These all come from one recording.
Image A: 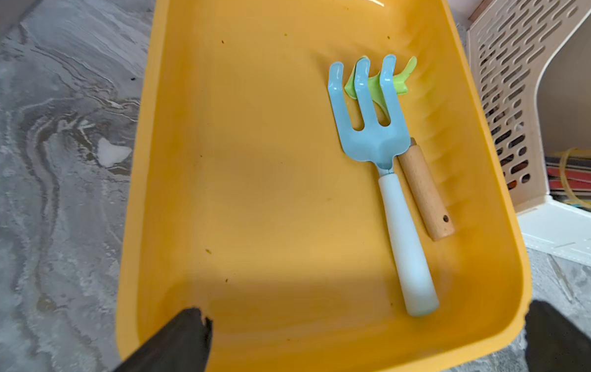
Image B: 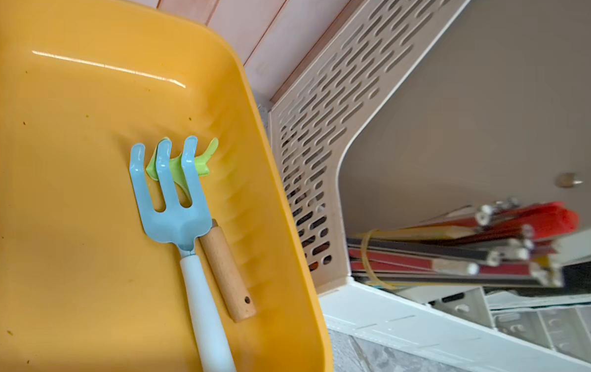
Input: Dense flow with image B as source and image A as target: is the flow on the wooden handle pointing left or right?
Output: right
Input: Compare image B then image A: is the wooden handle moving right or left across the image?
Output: right
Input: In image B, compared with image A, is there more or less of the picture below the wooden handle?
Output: less
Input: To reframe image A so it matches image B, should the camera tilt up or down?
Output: up
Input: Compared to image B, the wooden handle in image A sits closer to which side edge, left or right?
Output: right
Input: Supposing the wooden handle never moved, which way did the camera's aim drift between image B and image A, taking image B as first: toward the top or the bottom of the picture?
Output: the bottom
